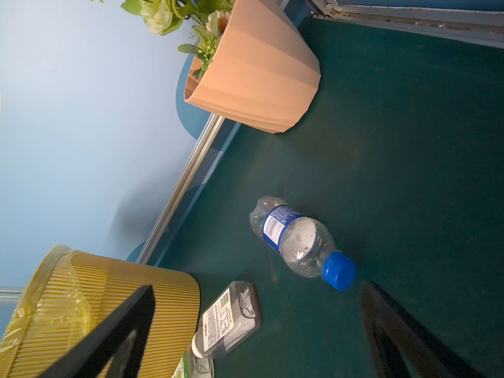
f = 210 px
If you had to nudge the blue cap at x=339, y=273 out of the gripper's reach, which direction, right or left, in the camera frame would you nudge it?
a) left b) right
b)
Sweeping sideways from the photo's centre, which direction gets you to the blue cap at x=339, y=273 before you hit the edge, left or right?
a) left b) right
b)
